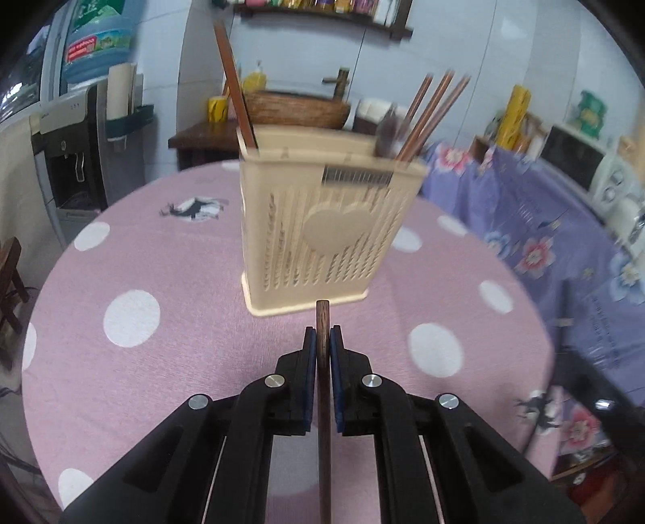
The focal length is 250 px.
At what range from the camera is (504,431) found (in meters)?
0.168

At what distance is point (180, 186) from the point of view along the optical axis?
381 mm

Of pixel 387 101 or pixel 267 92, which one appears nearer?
pixel 267 92

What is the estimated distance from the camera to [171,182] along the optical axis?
38.7cm

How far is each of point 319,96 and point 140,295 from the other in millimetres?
1017

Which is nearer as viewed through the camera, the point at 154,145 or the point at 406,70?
the point at 154,145

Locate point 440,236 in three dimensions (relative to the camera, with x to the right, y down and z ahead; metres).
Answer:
(0.219, -0.065, 0.426)

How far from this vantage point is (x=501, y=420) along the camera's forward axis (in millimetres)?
179

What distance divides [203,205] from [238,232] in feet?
0.323

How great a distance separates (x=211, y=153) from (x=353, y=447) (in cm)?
85.2

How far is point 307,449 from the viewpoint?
5.92 inches

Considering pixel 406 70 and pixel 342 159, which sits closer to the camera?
pixel 342 159

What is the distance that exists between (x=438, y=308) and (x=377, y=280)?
0.288 ft

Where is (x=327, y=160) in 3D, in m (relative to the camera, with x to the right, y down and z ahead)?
(0.002, -0.066, 0.139)

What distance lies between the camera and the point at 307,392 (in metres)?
0.075

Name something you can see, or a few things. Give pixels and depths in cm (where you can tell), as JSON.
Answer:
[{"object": "cream perforated utensil holder", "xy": [319, 234], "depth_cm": 18.2}, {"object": "brown chopstick", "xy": [323, 323], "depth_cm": 12.3}, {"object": "water dispenser", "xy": [81, 141]}, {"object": "pink polka-dot table", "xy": [161, 262], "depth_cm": 25.0}, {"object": "purple flowered cloth", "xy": [564, 242]}]

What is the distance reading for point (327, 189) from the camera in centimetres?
15.5

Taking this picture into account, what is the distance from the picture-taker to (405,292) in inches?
11.67
